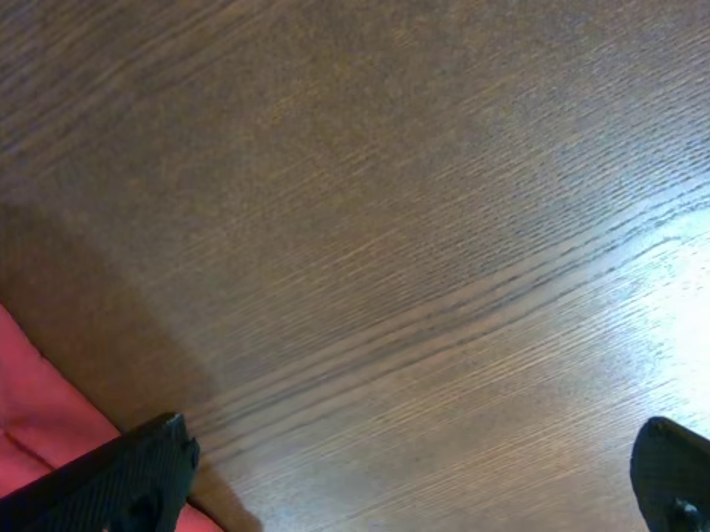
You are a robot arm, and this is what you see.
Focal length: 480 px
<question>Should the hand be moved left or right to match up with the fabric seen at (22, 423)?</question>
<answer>Left.</answer>
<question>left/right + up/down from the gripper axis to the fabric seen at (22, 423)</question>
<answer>17.2 centimeters left / 7.9 centimeters down.</answer>
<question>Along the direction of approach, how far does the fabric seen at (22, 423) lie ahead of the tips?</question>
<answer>Roughly 8.8 centimeters.</answer>
